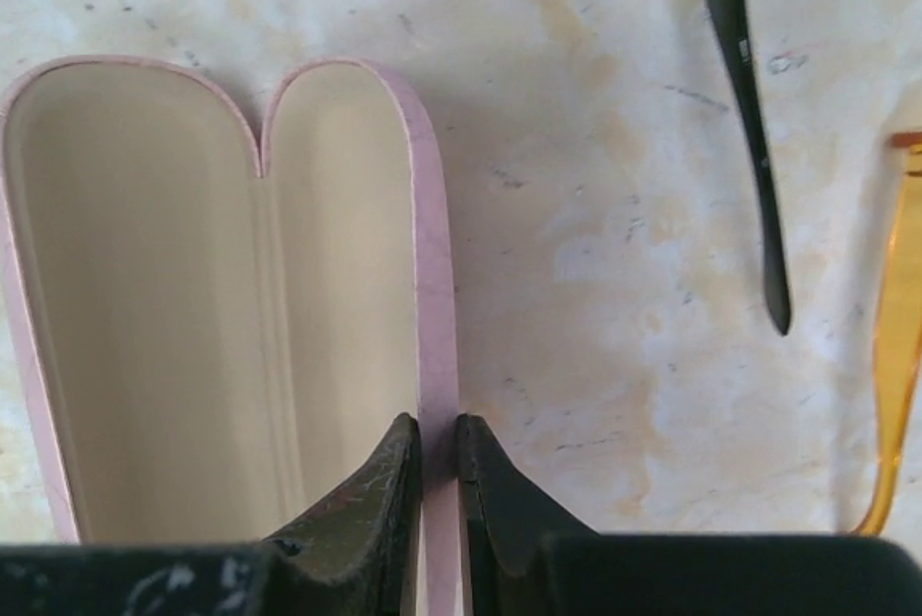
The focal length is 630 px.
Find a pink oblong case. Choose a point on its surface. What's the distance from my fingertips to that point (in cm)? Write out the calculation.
Where the fingertips would meet: pixel (445, 428), depth ≈ 14.9 cm
Pink oblong case: pixel (230, 306), depth ≈ 16.6 cm
Forward = object depth − fingertip depth = 16.6 − 14.9 = 1.7 cm
Right of the fingertips ≈ -5.7 cm
Down from the fingertips ≈ -3.0 cm
Distance = √(forward² + right² + down²) = √(1.7² + (-5.7)² + (-3.0)²) = 6.7 cm
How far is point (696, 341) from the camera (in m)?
0.192
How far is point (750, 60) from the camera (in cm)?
13.9
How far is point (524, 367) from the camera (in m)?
0.191
